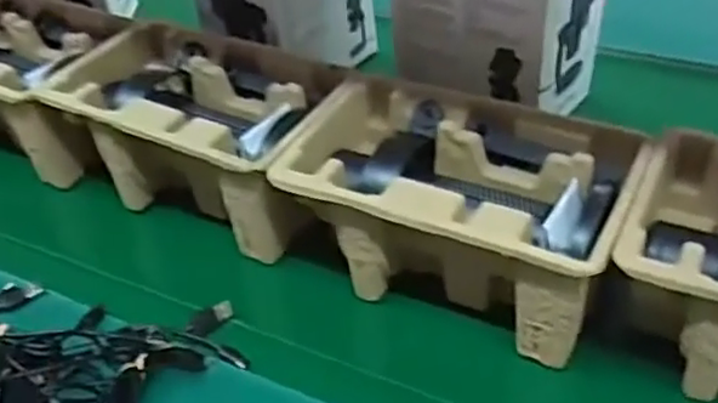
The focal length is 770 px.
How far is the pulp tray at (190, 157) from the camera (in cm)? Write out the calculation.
Edges: (38, 96), (345, 71)
True size ≈ 25.5 cm
Apparent size = √((345 − 38)² + (96 − 71)²) = 308 px
Distance = focal length × true size / apparent size = 770 × 25.5 / 308 = 63.8 cm
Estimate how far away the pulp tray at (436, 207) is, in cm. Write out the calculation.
Edges: (284, 150), (607, 268)
True size ≈ 24.4 cm
Apparent size = √((607 − 284)² + (268 − 150)²) = 344 px
Distance = focal length × true size / apparent size = 770 × 24.4 / 344 = 54.6 cm
